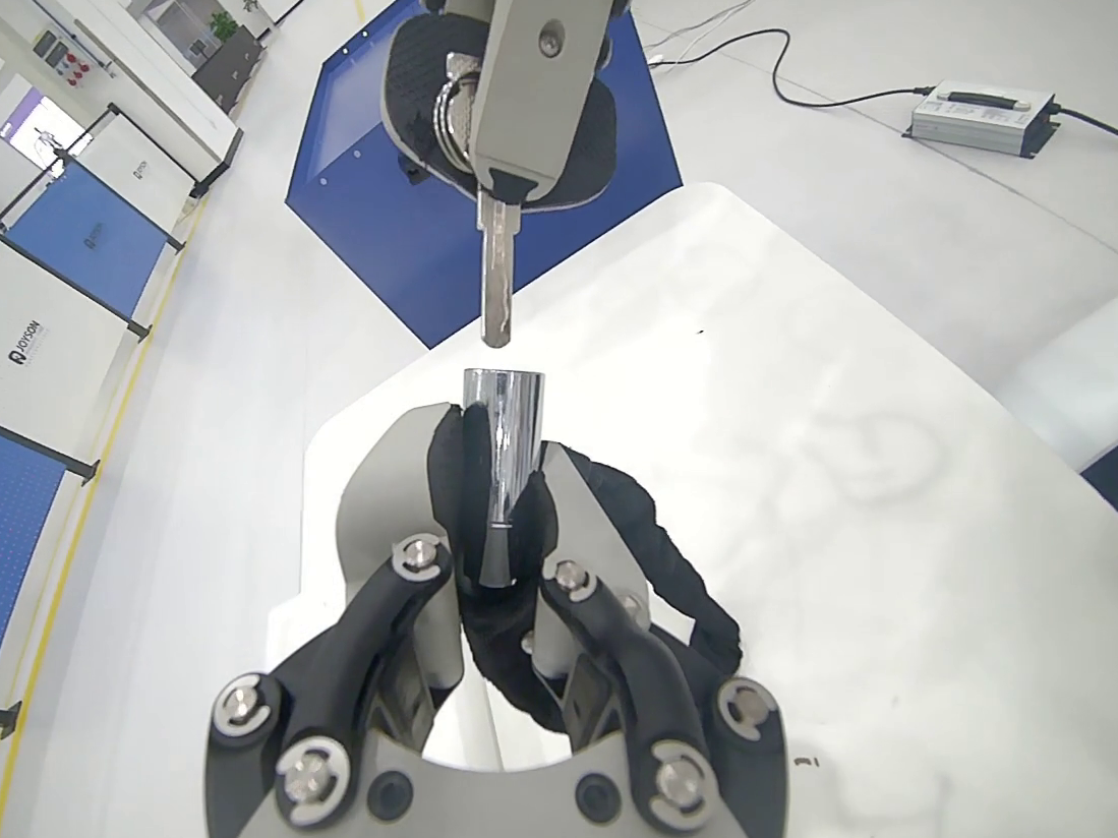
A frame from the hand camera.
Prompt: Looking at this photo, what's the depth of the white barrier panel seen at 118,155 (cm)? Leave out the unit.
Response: 443.0

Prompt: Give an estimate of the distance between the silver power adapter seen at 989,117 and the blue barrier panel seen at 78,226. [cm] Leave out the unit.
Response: 535.9

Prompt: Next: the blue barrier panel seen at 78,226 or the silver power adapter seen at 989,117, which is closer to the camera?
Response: silver power adapter

